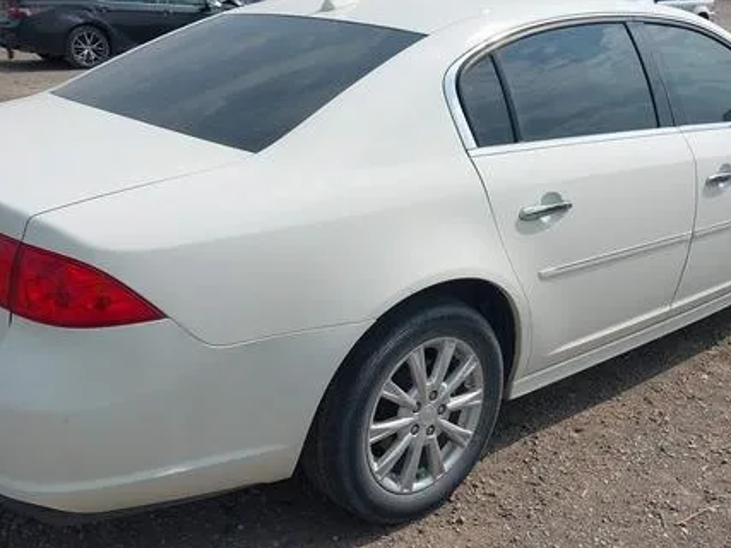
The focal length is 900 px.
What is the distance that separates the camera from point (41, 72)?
13.3 meters

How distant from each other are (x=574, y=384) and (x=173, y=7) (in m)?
11.9

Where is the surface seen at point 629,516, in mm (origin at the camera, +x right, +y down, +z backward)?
(856, 785, -2931)

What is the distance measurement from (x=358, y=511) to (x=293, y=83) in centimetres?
133

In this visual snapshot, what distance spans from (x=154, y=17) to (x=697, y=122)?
11.7m

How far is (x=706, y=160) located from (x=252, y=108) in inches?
72.2

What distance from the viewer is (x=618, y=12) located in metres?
3.45

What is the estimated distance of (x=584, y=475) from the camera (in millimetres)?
3151

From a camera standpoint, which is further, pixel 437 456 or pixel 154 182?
pixel 437 456

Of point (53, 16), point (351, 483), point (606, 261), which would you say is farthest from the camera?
point (53, 16)

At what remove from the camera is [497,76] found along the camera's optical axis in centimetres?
297

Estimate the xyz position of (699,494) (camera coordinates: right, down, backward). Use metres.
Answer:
(1.13, 0.74, -3.05)

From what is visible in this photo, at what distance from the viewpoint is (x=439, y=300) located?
269 cm

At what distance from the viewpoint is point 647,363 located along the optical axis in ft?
13.2

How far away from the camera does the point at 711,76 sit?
3750 millimetres

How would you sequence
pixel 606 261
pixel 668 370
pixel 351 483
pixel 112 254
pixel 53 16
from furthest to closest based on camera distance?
1. pixel 53 16
2. pixel 668 370
3. pixel 606 261
4. pixel 351 483
5. pixel 112 254

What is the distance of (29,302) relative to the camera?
6.98 ft

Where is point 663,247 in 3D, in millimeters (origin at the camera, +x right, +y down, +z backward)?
(1119, -100, -3360)

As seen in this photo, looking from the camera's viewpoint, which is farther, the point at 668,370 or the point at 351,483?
the point at 668,370

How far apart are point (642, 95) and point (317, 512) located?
1.96 meters

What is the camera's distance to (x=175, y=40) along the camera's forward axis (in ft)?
11.7

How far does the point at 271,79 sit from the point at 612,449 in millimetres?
1808

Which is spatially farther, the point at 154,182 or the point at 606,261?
the point at 606,261
